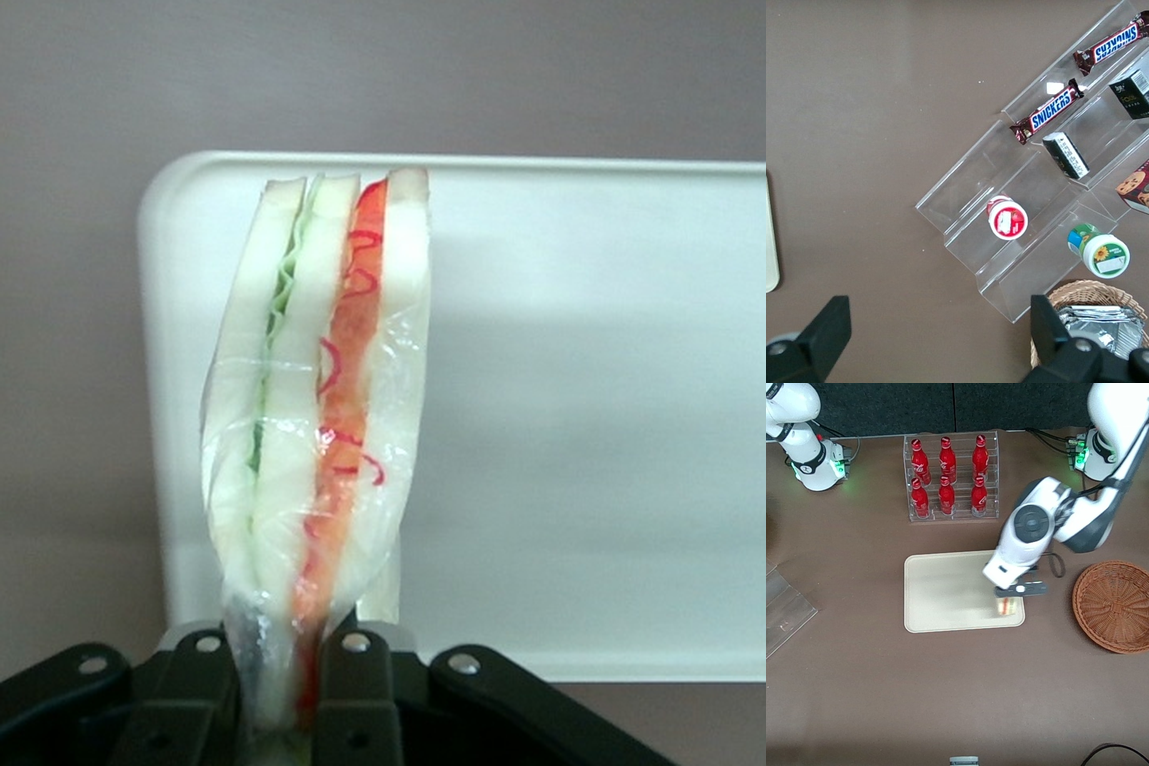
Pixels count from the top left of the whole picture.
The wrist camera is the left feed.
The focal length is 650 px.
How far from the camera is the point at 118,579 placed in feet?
1.09

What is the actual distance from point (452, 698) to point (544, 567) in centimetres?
25.6

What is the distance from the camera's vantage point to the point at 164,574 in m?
0.33

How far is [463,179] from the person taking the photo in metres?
0.29

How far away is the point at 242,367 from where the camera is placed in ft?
0.47

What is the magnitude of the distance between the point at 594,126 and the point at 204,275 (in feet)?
0.61

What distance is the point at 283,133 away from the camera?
27.8 cm

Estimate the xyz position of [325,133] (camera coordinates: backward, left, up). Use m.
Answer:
(-0.279, 0.025, 0.108)

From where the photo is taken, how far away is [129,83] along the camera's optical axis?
0.27 meters

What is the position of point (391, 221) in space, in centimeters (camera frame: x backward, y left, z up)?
(-16.9, -0.2, 4.2)

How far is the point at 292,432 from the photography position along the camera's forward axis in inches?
5.30

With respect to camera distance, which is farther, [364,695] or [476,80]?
[476,80]

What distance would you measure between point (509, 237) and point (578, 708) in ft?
0.76

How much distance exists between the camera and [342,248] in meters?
0.16

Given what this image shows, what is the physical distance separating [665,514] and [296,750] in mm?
280

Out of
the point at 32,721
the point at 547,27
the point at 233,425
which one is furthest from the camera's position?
the point at 547,27

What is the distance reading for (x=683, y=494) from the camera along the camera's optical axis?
33.9 centimetres

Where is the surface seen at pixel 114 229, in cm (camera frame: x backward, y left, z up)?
(-28.3, 12.0, 6.9)

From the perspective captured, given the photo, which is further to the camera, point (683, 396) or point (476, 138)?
point (683, 396)

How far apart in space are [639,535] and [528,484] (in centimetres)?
6.8

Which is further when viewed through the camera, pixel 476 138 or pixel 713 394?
pixel 713 394

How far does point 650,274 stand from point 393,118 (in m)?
0.14

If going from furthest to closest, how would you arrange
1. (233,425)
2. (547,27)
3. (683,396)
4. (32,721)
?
(683,396) > (547,27) > (233,425) > (32,721)
